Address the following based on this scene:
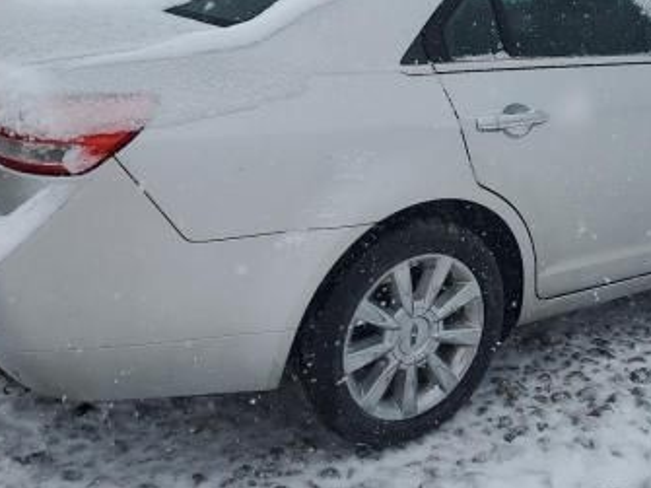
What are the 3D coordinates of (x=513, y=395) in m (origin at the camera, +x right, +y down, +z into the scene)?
(0.62, 0.50, 3.36)

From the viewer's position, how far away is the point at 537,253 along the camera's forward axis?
3.12 m

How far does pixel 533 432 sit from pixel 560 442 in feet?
0.31

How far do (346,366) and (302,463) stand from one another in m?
0.36

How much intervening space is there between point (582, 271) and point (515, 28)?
2.66 ft

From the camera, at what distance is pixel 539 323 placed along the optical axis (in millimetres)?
3900

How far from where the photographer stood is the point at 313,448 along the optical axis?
10.1ft

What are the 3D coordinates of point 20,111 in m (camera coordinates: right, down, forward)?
(-0.69, -0.30, 2.42)

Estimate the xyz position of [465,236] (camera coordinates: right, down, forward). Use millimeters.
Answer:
(402, -22, 2939)

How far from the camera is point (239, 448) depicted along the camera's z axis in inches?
122

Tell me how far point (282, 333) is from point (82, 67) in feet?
2.71

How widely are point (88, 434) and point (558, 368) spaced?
155 centimetres

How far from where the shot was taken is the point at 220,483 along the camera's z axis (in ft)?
9.62

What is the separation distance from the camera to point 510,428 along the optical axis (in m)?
3.16

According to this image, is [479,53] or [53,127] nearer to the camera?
[53,127]

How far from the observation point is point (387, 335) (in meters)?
2.89

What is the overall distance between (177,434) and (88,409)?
1.03 feet

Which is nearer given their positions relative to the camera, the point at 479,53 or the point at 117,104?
the point at 117,104

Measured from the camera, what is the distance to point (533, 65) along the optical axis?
302 cm

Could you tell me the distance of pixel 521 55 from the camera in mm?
3014
